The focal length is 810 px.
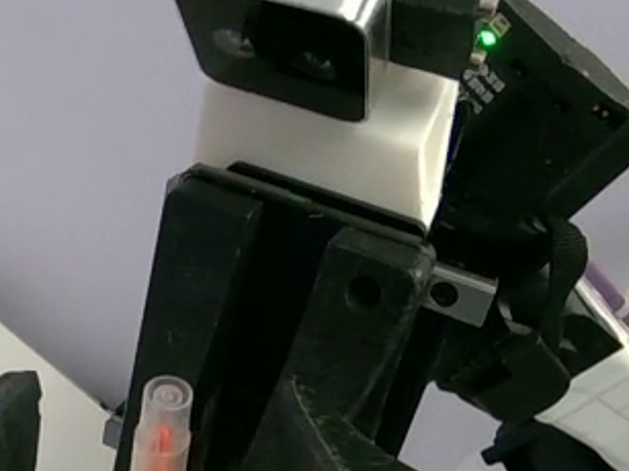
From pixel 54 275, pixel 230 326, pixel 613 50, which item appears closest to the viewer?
pixel 230 326

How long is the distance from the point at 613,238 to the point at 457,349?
456mm

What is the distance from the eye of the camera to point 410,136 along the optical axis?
183 mm

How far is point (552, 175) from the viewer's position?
0.248 meters

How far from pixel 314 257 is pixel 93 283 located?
2.102 feet

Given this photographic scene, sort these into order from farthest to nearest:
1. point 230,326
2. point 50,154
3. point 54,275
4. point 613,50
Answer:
1. point 54,275
2. point 50,154
3. point 613,50
4. point 230,326

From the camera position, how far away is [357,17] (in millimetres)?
152

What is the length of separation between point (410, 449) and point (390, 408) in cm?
66.4

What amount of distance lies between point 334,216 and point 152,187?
0.583m

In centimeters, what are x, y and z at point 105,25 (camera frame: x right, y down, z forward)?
(-17.9, -17.9, 68.4)

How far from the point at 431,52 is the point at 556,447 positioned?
37.1cm

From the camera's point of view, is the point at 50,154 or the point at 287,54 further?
the point at 50,154

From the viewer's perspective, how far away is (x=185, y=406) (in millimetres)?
129

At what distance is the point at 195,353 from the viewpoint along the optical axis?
6.89 inches

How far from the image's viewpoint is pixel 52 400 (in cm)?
74.1

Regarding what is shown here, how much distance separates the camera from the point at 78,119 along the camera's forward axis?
71.7 centimetres

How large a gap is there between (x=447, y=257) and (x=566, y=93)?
0.236 ft

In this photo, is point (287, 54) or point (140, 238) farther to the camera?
point (140, 238)

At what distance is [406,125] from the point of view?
18.3 centimetres

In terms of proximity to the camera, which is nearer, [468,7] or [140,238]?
[468,7]

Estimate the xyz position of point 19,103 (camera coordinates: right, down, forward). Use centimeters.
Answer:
(-26.8, -12.1, 71.3)

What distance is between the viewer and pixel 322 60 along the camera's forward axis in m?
0.166

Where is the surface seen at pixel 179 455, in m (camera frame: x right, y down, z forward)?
(-0.023, 0.037, 0.131)
